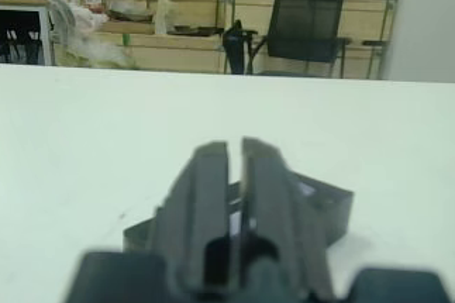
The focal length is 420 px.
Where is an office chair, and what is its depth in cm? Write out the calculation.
Pixel: (303, 33)
Edges: (226, 33), (335, 34)
Size in pixels = sqrt((335 - 226)^2 + (34 - 33)^2) = 109 px
Actual size ≈ 61.9 cm
Distance = focal length * actual size / size in pixels = 420 * 61.9 / 109 = 238.5 cm
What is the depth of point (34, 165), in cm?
30.8
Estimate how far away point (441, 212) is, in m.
0.265
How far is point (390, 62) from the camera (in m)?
2.489
